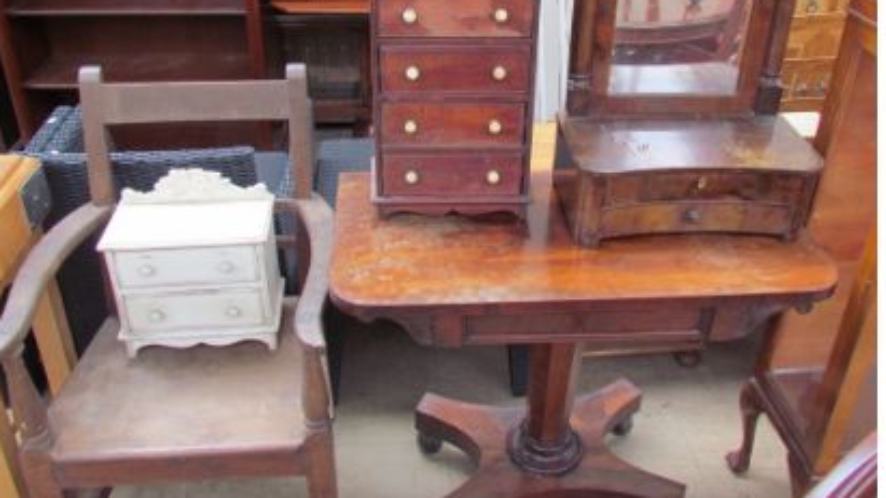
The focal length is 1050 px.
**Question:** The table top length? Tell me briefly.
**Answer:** My estimate is 0.91 metres.

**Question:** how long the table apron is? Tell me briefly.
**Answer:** About 0.77 metres, I think.

